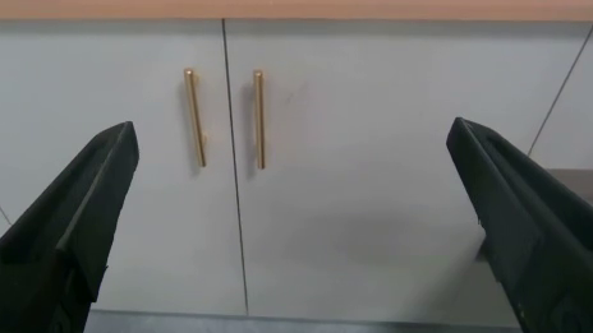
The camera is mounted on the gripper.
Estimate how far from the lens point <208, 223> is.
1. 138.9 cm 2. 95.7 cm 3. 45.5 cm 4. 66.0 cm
4
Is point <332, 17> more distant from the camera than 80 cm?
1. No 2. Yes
1
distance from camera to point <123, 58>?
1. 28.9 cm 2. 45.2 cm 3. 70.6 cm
2
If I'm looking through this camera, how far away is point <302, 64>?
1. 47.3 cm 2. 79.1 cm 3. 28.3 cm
1
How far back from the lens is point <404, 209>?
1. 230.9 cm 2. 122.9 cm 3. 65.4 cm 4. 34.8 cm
3
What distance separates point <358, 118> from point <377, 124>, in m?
0.027 m.
